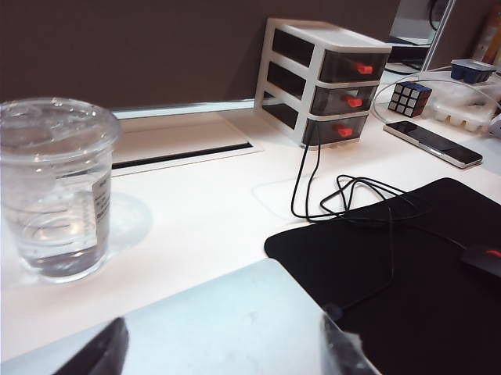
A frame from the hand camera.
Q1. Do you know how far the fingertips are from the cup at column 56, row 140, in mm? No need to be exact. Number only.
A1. 199

